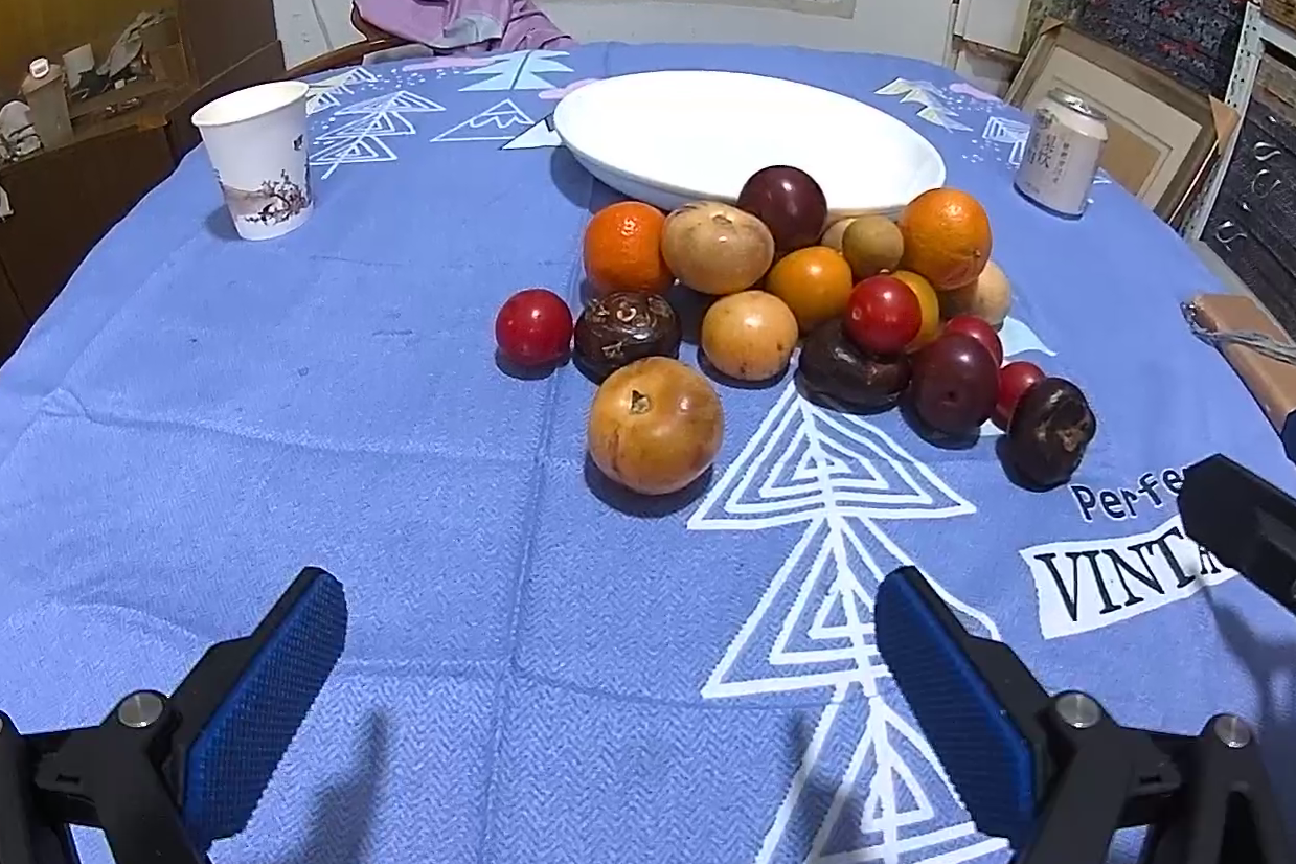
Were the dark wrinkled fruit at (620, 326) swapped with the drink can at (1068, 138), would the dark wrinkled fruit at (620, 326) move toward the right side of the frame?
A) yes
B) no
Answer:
A
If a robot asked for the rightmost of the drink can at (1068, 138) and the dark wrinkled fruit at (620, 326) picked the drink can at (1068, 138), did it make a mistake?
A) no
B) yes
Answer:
A
